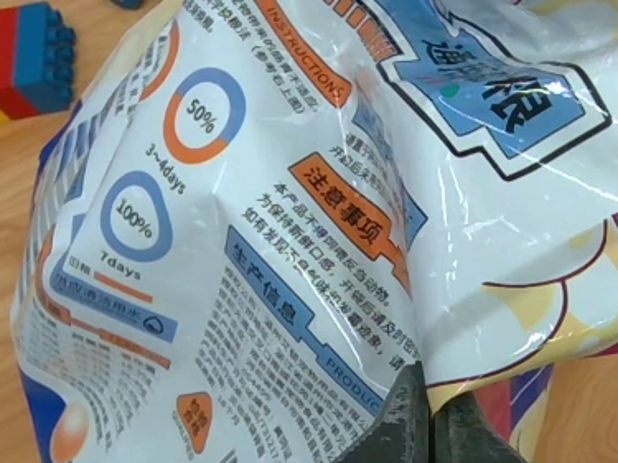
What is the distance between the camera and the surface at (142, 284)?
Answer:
about 19.2 centimetres
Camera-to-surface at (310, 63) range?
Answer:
about 17.1 centimetres
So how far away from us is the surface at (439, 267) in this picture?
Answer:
about 12.8 centimetres
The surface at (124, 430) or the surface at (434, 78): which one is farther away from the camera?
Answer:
the surface at (124, 430)
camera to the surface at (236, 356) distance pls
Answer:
about 17.8 centimetres
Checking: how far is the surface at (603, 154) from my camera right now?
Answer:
about 13.0 centimetres
